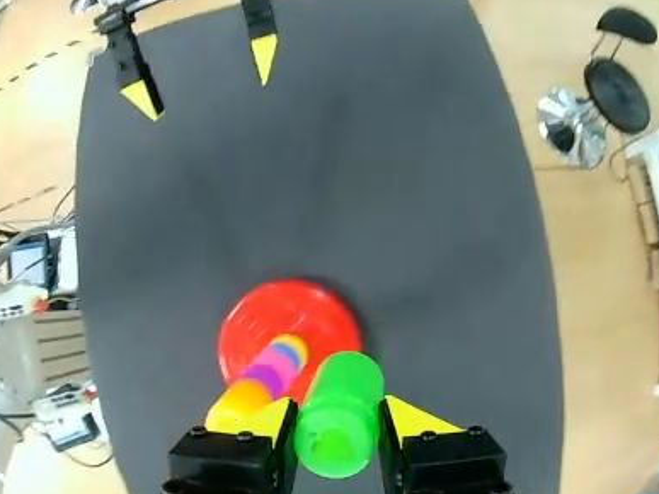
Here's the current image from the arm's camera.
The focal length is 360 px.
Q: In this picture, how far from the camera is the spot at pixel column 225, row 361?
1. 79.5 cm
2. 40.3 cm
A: 2.
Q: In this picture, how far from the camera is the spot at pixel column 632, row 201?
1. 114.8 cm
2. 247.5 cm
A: 1.
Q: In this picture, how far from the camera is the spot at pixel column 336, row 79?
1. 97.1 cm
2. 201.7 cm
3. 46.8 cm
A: 3.
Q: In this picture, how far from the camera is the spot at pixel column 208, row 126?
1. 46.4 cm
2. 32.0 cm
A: 1.
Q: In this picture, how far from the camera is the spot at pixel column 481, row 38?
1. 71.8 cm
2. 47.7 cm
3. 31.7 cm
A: 2.
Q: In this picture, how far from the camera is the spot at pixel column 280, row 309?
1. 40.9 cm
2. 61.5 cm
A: 1.
